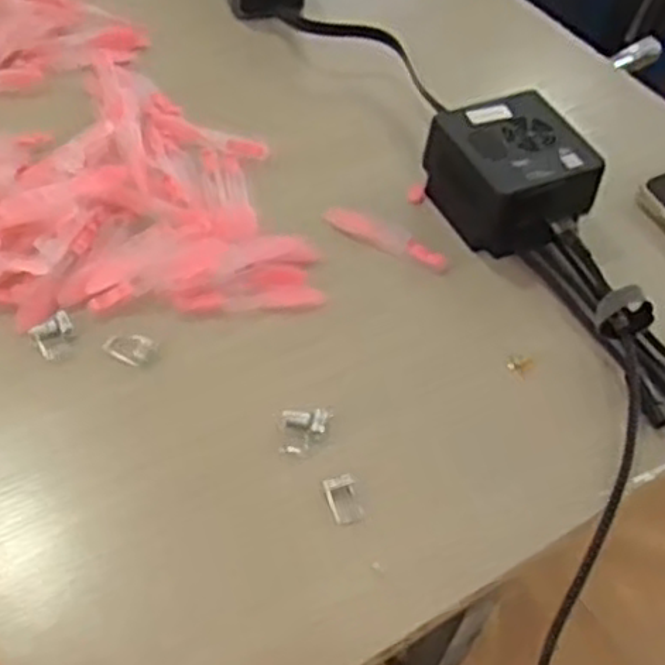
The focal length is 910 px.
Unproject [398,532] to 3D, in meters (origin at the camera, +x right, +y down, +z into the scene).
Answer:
(0.031, 0.094, 0.422)

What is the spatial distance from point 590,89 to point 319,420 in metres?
0.37

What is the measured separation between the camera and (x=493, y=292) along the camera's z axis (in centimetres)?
51.6

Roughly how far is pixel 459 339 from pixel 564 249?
0.265 feet

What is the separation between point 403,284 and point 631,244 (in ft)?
0.47

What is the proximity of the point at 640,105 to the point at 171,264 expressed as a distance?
353 mm

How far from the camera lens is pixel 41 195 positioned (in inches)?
19.61

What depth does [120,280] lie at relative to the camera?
48.8cm

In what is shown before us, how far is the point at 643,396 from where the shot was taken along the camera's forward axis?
46.2cm

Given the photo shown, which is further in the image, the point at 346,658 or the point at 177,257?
the point at 177,257

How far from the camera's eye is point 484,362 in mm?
487

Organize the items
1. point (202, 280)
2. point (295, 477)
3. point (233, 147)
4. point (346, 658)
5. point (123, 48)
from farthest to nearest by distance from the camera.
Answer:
point (123, 48) → point (233, 147) → point (202, 280) → point (295, 477) → point (346, 658)

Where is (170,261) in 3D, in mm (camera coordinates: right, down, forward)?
(-87, -37, 495)

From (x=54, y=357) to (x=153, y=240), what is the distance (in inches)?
3.42

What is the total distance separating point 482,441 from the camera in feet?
1.50

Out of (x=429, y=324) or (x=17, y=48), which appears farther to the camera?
(x=17, y=48)

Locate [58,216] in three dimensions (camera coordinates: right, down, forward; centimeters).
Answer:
(-14.6, -6.1, 49.3)

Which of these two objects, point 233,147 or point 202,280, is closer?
point 202,280

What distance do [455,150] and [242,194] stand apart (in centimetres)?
12.4

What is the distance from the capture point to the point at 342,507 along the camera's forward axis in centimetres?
42.1

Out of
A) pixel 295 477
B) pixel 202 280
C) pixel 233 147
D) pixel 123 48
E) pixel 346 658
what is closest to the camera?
pixel 346 658

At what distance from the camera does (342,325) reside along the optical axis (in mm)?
493

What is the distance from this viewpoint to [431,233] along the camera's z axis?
1.790ft
